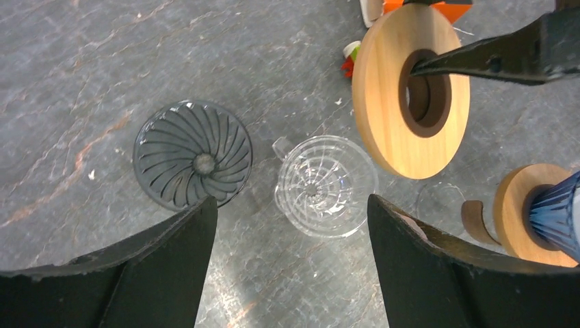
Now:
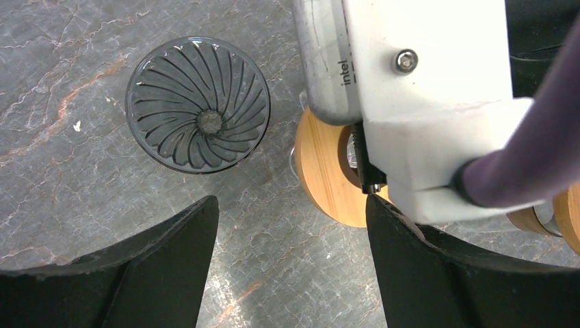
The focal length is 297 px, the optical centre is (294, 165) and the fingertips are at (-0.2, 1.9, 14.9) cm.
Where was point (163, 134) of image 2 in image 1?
[164, 180]
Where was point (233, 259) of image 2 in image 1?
[230, 282]
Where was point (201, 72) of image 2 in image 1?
[193, 126]
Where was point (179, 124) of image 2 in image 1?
[178, 169]
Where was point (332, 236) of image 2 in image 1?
[317, 257]
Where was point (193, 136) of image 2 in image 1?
[190, 178]
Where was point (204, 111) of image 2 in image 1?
[199, 155]
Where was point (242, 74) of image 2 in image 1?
[228, 123]
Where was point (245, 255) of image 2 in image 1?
[241, 278]
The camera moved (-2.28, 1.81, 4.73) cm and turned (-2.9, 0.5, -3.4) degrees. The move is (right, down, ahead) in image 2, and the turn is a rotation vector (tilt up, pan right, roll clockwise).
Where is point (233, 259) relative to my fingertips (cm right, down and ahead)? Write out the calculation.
In image 1: (230, 282)
Lens distortion: small
Without the rotation = (230, 282) rotated by (2.9, -0.5, 3.4) degrees = (222, 261)
Parallax in x = 222 − 233 = -11 px
Pixels from centre = 222 − 294 = -72 px
Depth = (focal length × move right − pixels from centre × move ahead) ÷ parallax = (297 × (-2.28) − (-72) × 4.73) ÷ (-11) = (-677.16 − (-340.56)) ÷ (-11) = -336.6 ÷ (-11) = 30.6 cm
Right of the camera ≈ -6.3 cm
Down from the camera ≈ 9.8 cm
From the fingertips = (right, down, depth) − fingertips = (-6.3, 9.8, 30.6) − (-0.2, 1.9, 14.9) = (-6.1, 7.9, 15.7) cm
Between the fingers? no
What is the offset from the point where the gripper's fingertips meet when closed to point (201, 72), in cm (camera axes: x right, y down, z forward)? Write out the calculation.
In image 1: (193, 126)
Lens distortion: small
Without the rotation = (193, 126) rotated by (2.9, -0.5, 3.4) degrees = (192, 104)
Parallax in y = 104 − 72 = 32 px
Pixels from centre = 104 − 165 = -61 px
Depth = (focal length × move down − pixels from centre × move ahead) ÷ parallax = (297 × 1.81 − (-61) × 4.73) ÷ 32 = (537.57 − (-288.53)) ÷ 32 = 826.1 ÷ 32 = 25.8 cm
Right of the camera = (x − centre x) × depth ÷ focal length = (201 − 294) × 25.8 ÷ 297 = -8.1 cm
Down from the camera = (y − centre y) × depth ÷ focal length = (72 − 165) × 25.8 ÷ 297 = -8.1 cm
From the fingertips = (right, down, depth) − fingertips = (-8.1, -8.1, 25.8) − (-0.2, 1.9, 14.9) = (-7.9, -10.0, 10.9) cm
Between the fingers? no
